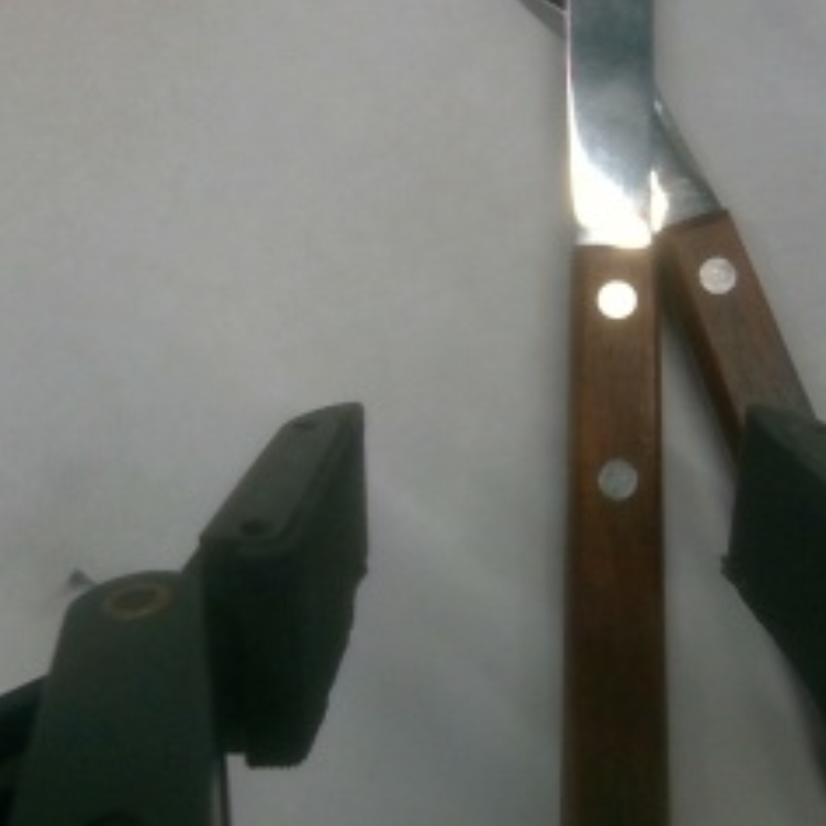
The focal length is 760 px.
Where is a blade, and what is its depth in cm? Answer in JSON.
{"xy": [610, 190], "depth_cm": 12.9}
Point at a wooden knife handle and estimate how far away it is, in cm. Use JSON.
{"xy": [614, 782], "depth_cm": 9.5}
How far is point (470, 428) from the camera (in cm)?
12.9
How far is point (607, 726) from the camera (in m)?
0.096
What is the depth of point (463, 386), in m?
0.130
